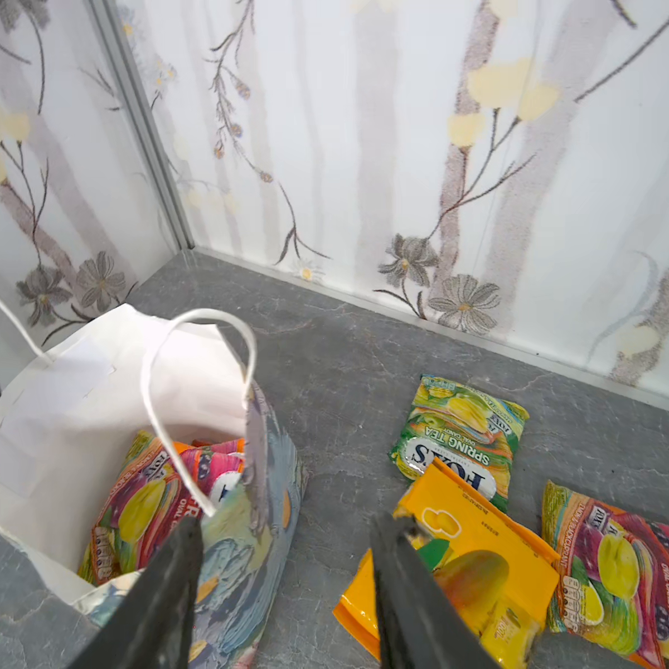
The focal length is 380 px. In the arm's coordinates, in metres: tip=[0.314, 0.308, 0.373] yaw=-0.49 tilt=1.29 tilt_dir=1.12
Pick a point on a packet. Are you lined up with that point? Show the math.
Packet: at (645, 595)
Where the gripper would land if lowered vertically: below the picture
Gap right in the picture ≈ 0.272 m
Gap up in the picture ≈ 0.047 m
Picture right, in the arm's axes = (cos(yaw), sin(yaw)) = (cos(-0.49), sin(-0.49)) = (0.882, -0.471)
Picture up, in the arm's axes = (-sin(yaw), cos(yaw)) = (0.471, 0.882)
Move = gap right × picture right + gap up × picture up = 0.272 × (0.882, -0.471) + 0.047 × (0.471, 0.882) = (0.262, -0.087) m
New position = tip + move = (0.314, 0.308) + (0.262, -0.087) = (0.576, 0.221) m
Length of the move = √(0.262² + (-0.087)²) = 0.276 m
Lined up (within 0.02 m)? 0.276 ≥ 0.02, so no
